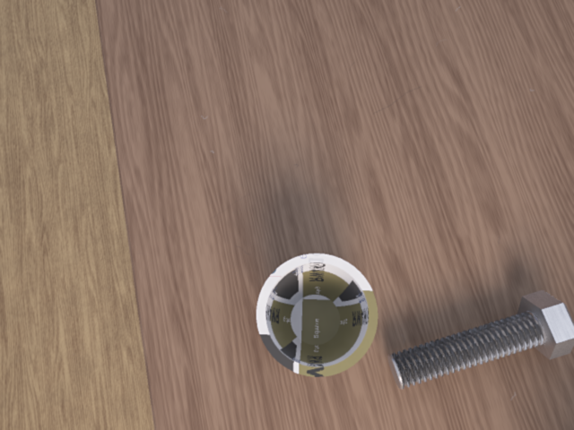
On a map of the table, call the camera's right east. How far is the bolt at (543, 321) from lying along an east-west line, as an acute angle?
17°
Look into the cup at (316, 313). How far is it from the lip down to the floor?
56 millimeters
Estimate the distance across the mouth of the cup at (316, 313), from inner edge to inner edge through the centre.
50 millimeters
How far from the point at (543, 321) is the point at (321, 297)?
121 millimeters
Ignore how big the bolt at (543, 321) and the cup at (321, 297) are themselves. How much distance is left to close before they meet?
19 millimeters
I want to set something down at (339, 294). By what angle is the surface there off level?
72°
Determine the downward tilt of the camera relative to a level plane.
75°
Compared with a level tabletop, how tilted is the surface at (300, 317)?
0°
